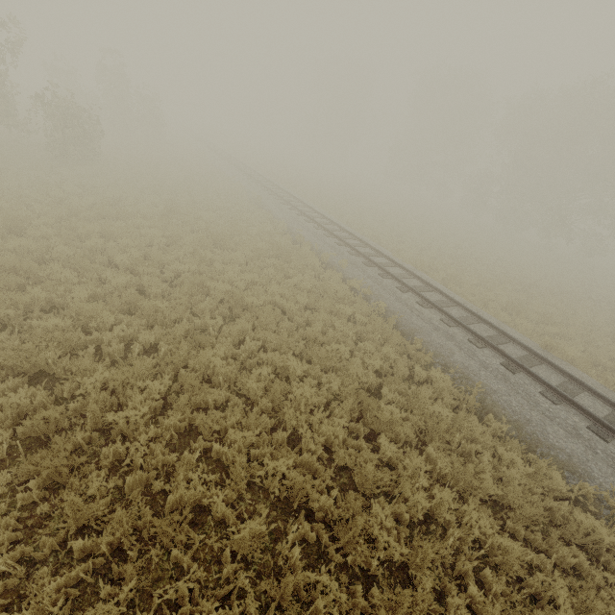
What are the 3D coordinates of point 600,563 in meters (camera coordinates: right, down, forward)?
(5.23, 4.58, 5.50)

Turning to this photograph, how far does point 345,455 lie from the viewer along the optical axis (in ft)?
19.9

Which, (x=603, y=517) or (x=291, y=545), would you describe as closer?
(x=291, y=545)

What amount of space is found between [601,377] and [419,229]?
734 inches

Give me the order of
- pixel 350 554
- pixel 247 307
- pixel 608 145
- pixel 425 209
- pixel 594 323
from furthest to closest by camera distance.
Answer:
pixel 425 209, pixel 608 145, pixel 594 323, pixel 247 307, pixel 350 554

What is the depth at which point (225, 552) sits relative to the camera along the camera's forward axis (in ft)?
14.0

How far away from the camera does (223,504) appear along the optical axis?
4.58 metres

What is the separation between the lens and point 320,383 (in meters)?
7.85

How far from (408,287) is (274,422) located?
8883mm

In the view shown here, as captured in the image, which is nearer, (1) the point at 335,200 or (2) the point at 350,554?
(2) the point at 350,554

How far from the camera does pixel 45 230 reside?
10320 mm

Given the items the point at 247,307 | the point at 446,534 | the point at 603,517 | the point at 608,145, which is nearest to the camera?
the point at 446,534

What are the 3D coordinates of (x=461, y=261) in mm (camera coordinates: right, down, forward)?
(10588, -3133, 21109)

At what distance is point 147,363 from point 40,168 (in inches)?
628

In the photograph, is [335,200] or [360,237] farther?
[335,200]

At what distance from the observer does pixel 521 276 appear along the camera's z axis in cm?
2200

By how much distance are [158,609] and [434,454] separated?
5.26 meters

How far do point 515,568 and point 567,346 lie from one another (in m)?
10.3

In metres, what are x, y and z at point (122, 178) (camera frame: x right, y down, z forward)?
(-11.03, -7.70, 18.33)

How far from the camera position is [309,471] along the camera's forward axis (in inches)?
224
